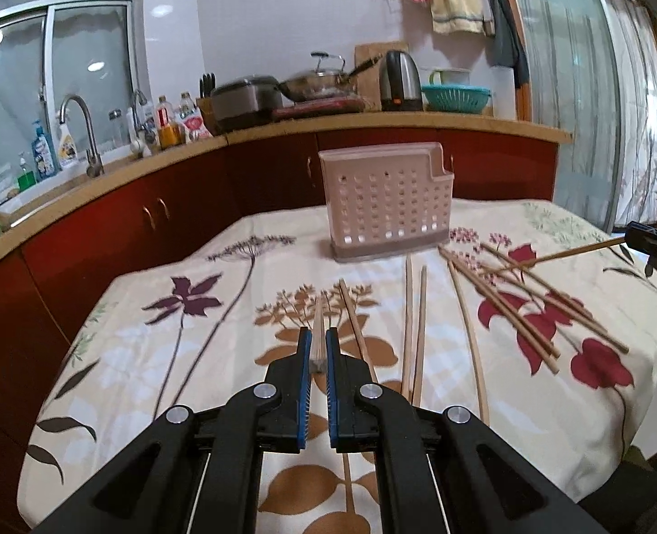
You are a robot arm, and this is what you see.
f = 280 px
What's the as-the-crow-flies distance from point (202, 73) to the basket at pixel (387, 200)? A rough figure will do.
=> 168 cm
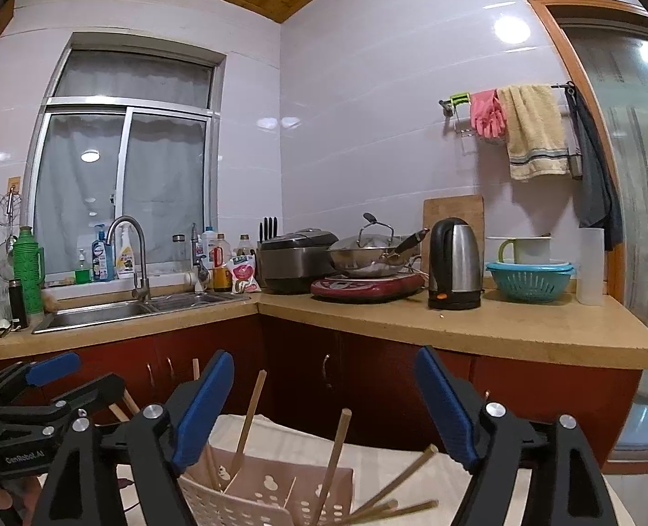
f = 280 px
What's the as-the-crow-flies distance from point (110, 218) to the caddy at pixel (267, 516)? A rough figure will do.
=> 154 cm
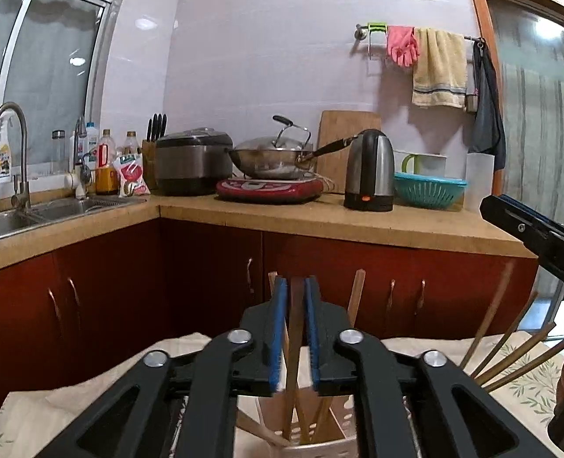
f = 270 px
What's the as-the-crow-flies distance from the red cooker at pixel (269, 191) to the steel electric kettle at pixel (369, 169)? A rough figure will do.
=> 29 cm
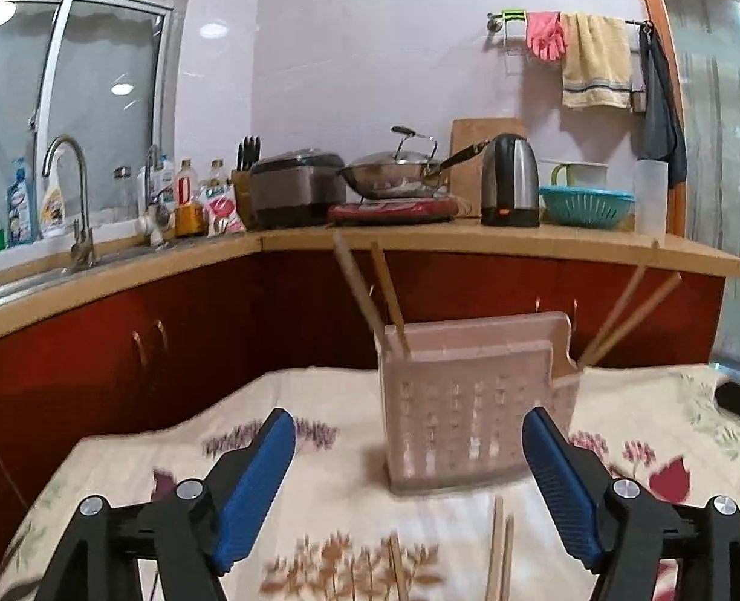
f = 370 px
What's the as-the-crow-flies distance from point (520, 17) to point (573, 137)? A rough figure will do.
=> 47 cm
